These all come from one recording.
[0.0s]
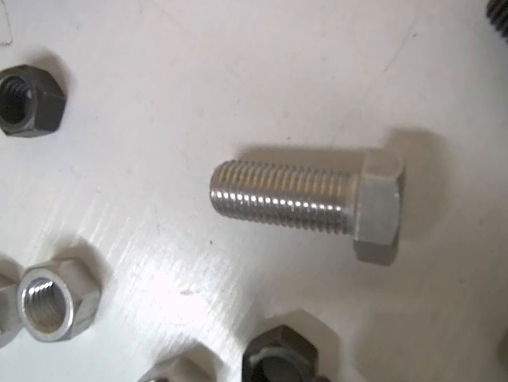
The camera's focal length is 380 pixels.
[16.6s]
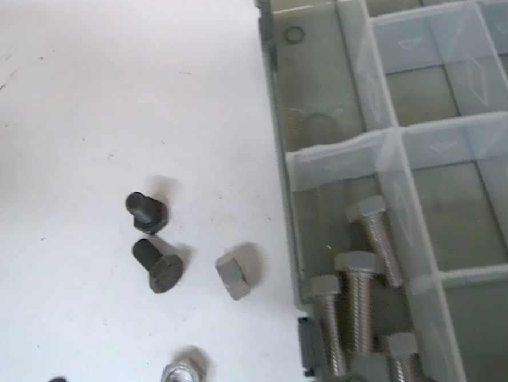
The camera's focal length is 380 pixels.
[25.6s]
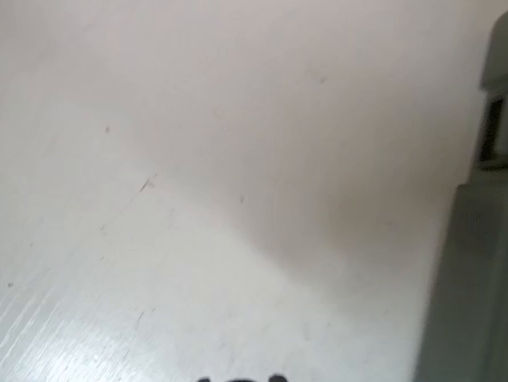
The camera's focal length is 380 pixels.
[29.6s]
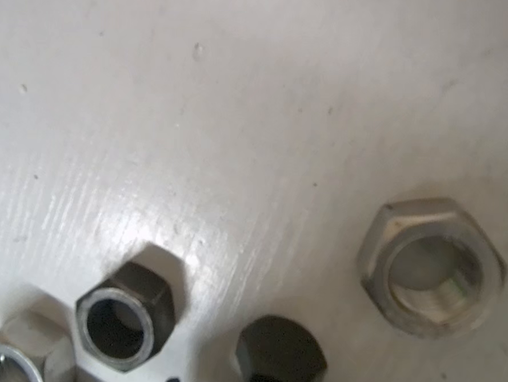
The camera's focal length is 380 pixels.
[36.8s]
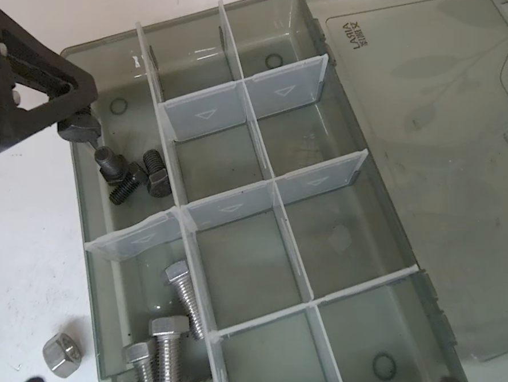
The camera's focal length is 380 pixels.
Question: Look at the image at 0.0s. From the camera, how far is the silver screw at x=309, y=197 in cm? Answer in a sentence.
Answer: The silver screw at x=309, y=197 lies at roughly 9.5 cm from the camera.

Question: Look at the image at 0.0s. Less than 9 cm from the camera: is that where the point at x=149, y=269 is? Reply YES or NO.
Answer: NO

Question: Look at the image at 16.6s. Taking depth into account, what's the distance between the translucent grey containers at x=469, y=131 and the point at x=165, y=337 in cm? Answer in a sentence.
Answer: Taking depth into account, the translucent grey containers at x=469, y=131 and the point at x=165, y=337 are 21.3 cm apart.

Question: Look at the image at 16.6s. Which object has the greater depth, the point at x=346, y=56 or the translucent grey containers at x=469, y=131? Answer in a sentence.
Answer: Of the point at x=346, y=56 and the translucent grey containers at x=469, y=131, the one with the larger depth is the point at x=346, y=56.

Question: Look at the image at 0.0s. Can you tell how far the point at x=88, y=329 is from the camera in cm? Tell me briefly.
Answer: The point at x=88, y=329 sits 13.4 cm from the camera.

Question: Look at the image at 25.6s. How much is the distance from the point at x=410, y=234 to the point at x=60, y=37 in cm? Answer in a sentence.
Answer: Taking depth into account, the point at x=410, y=234 and the point at x=60, y=37 are 17.2 cm apart.

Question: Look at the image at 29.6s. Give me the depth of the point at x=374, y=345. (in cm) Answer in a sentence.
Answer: Relative to the camera, the point at x=374, y=345 sits at a depth of 9.4 cm.

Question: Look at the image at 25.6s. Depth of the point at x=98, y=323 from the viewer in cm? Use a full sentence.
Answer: The camera's distance to the point at x=98, y=323 comes out to 16.6 cm.

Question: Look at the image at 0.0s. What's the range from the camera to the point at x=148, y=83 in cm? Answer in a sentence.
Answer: The point at x=148, y=83 appears at a camera distance of 12.2 cm.

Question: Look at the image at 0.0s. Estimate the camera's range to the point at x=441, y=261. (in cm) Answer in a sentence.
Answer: The distance between the lens and the point at x=441, y=261 is 10.6 cm.

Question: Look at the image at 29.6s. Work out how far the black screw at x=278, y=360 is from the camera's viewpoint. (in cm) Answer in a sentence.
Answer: The black screw at x=278, y=360 appears at a camera distance of 8.8 cm.

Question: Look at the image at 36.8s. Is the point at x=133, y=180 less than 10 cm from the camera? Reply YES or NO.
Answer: NO

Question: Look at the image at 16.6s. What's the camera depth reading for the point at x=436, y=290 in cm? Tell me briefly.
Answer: The depth at the point at x=436, y=290 is 18.2 cm.

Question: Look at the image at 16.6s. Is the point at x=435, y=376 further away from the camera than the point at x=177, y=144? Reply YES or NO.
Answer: NO

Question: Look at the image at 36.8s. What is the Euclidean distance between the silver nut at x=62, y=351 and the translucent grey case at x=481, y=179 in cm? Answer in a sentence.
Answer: The real-world distance between the silver nut at x=62, y=351 and the translucent grey case at x=481, y=179 is approximately 32.1 cm.

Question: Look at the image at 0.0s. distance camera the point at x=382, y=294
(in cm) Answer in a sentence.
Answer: The distance between the lens and the point at x=382, y=294 is 11.1 cm.

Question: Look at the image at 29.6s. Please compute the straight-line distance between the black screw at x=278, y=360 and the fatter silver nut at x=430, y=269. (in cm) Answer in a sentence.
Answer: The segment joining the black screw at x=278, y=360 and the fatter silver nut at x=430, y=269 has a length of 3.8 cm.

